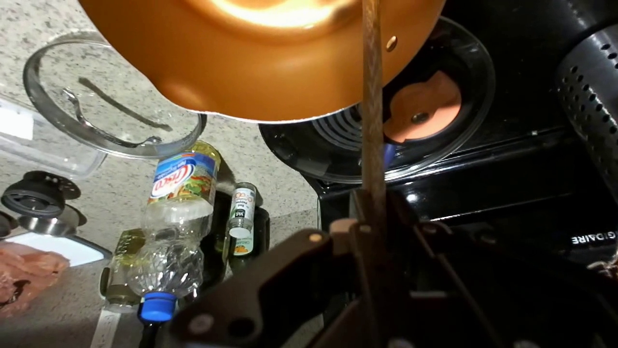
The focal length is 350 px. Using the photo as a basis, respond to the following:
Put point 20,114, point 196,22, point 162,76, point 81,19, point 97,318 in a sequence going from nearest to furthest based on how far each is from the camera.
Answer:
point 162,76 < point 196,22 < point 81,19 < point 20,114 < point 97,318

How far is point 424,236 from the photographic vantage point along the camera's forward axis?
0.405ft

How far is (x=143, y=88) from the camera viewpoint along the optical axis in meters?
0.505

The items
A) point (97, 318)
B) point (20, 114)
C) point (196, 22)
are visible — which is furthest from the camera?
point (97, 318)

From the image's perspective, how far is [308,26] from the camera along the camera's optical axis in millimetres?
359

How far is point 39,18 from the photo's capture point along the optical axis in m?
0.417

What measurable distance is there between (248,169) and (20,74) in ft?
1.176

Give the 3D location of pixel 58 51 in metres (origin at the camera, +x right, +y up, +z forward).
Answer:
(-0.323, 0.157, 0.452)

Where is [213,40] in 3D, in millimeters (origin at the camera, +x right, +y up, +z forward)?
(-91, 125, 330)

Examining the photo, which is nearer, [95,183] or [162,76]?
[162,76]

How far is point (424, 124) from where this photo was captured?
261 mm

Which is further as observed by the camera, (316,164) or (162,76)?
(316,164)

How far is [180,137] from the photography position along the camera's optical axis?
0.586 m

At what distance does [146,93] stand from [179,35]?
247mm

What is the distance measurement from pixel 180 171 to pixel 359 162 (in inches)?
11.19

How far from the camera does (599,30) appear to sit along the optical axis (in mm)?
391

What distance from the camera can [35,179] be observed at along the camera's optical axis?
65.1cm

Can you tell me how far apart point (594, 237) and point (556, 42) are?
246 millimetres

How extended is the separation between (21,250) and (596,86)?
1.199m

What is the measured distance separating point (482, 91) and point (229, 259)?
0.547 metres

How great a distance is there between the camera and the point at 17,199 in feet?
2.145

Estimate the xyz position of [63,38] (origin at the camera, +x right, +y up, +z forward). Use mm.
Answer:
(-303, 167, 434)

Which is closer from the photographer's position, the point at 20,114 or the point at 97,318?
the point at 20,114
